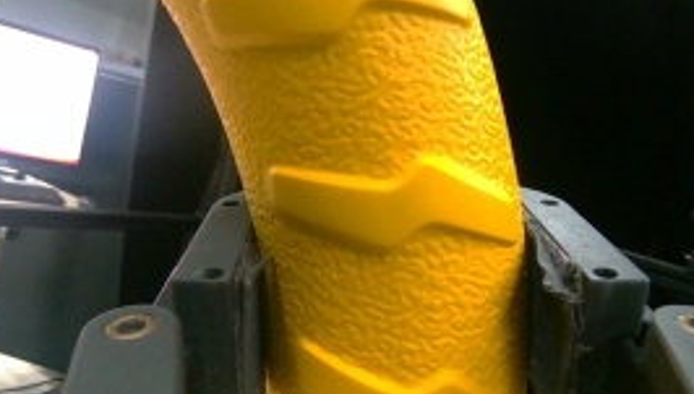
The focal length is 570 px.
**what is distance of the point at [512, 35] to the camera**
roughly 116.4 centimetres

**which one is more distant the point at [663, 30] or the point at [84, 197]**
the point at [84, 197]

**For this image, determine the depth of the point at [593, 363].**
roughly 8.0 centimetres

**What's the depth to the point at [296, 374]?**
roughly 8.6 centimetres

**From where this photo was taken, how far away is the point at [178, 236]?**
roughly 161.3 centimetres

